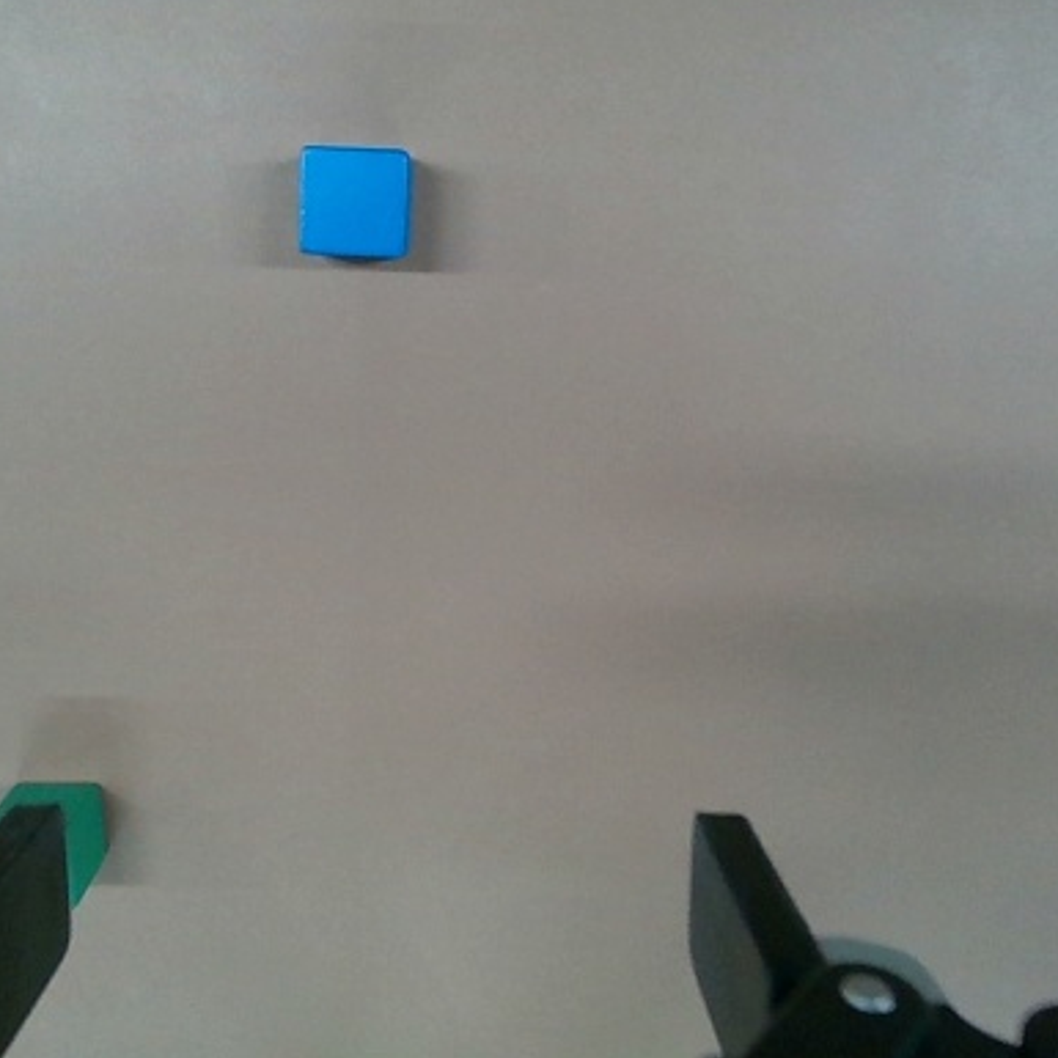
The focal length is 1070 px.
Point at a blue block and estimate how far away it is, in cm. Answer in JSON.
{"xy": [353, 185], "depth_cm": 48.4}
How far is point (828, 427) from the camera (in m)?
0.560
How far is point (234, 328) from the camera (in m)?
0.551
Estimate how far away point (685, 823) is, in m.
0.610
